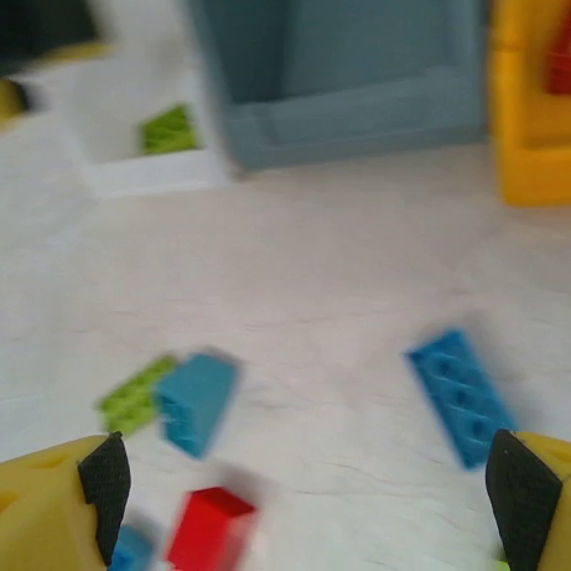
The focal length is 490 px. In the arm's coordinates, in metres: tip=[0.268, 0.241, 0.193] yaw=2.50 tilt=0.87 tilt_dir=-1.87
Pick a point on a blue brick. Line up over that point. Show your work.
Blue brick: pixel (460, 395)
Spot straight below the gripper: (436, 450)
Offset right in the picture ≈ 0.017 m
Offset up in the picture ≈ 0.026 m
Picture right, in the arm's axes = (cos(yaw), sin(yaw)) = (cos(2.50), sin(2.50)) = (-0.801, 0.598)
Picture up, in the arm's axes = (-sin(yaw), cos(yaw)) = (-0.598, -0.801)
Move = offset right · picture right + offset up · picture up = 0.017 · (-0.801, 0.598) + 0.026 · (-0.598, -0.801) = (-0.029, -0.011) m
Goal = tip + move = (0.268, 0.241) + (-0.029, -0.011) = (0.239, 0.230) m
Distance to move = √((-0.029)² + (-0.011)²) = 0.031 m
Lined up already (within 0.02 m)? 0.031 ≥ 0.02, so no
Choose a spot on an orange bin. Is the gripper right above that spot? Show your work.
Orange bin: pixel (565, 162)
Spot straight below the gripper: (436, 450)
Offset right in the picture ≈ 0.078 m
Offset up in the picture ≈ 0.127 m
Picture right, in the arm's axes = (cos(yaw), sin(yaw)) = (cos(2.50), sin(2.50)) = (-0.801, 0.598)
Picture up, in the arm's axes = (-sin(yaw), cos(yaw)) = (-0.598, -0.801)
Move = offset right · picture right + offset up · picture up = 0.078 · (-0.801, 0.598) + 0.127 · (-0.598, -0.801) = (-0.138, -0.055) m
Goal = tip + move = (0.268, 0.241) + (-0.138, -0.055) = (0.130, 0.186) m
Distance to move = √((-0.138)² + (-0.055)²) = 0.149 m
Lined up (within 0.02 m)? 0.149 ≥ 0.02, so no
